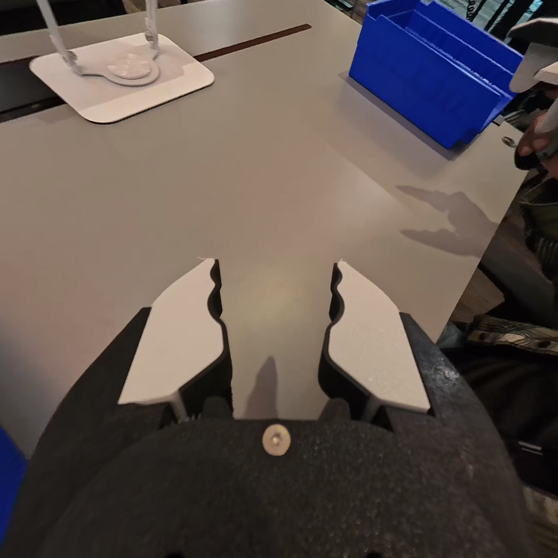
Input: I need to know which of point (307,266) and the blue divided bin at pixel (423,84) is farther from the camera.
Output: The blue divided bin at pixel (423,84) is more distant.
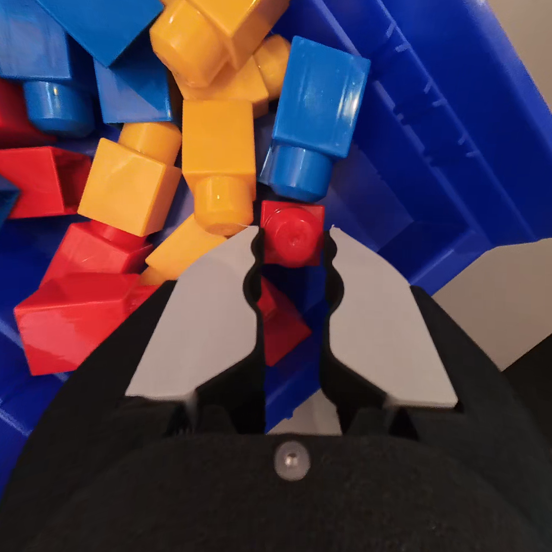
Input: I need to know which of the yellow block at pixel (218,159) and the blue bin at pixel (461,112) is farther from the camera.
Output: The yellow block is more distant.
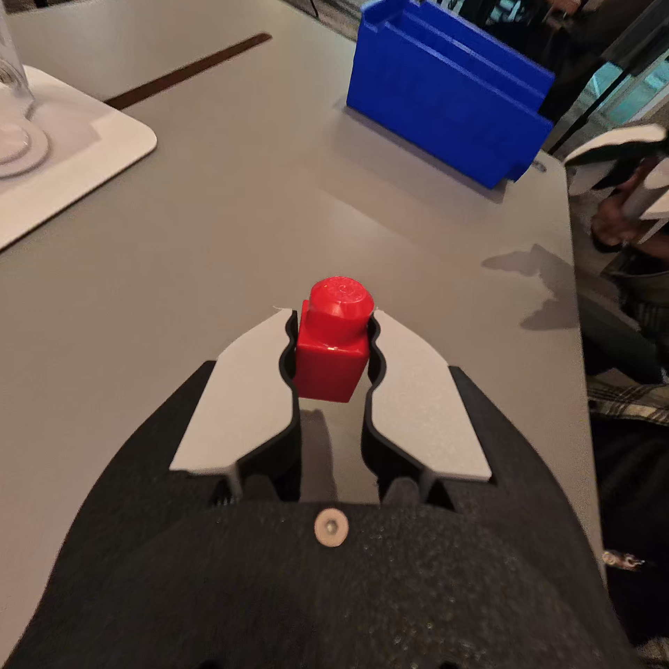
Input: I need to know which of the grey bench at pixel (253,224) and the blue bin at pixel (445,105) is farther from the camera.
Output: The blue bin is more distant.
